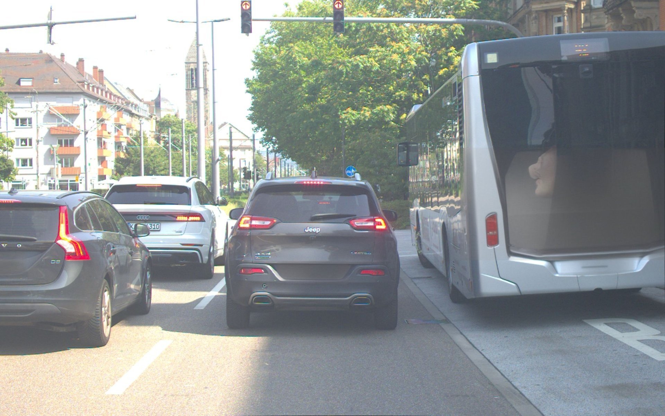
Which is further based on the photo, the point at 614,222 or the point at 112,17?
the point at 112,17

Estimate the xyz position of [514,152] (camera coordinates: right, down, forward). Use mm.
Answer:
(1875, -523, 12096)

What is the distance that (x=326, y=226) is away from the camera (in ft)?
39.1

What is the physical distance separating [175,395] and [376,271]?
3743 mm

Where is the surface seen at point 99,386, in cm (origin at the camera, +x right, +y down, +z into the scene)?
(-179, 140, 919)

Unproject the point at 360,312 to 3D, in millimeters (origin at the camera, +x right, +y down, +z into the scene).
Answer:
(322, 1140, 12579)

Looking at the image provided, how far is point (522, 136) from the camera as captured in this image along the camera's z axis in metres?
12.1

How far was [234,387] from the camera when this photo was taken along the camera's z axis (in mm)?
9154

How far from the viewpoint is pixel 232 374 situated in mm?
9735

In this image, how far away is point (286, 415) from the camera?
7978mm

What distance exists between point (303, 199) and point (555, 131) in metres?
2.65

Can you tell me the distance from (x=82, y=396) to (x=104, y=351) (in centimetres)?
234

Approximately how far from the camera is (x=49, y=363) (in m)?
10.3

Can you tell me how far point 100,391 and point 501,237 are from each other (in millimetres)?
4867

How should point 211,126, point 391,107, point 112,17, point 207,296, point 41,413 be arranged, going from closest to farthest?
1. point 41,413
2. point 207,296
3. point 112,17
4. point 211,126
5. point 391,107

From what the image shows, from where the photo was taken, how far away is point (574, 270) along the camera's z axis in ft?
40.0

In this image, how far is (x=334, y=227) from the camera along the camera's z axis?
1192cm

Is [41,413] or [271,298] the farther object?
[271,298]

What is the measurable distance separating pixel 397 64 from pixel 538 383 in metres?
60.6

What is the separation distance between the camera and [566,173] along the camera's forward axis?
12127 mm

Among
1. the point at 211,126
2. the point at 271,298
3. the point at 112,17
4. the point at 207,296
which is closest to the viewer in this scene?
the point at 271,298

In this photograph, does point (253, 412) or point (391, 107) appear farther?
point (391, 107)

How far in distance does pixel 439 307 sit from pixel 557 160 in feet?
12.1
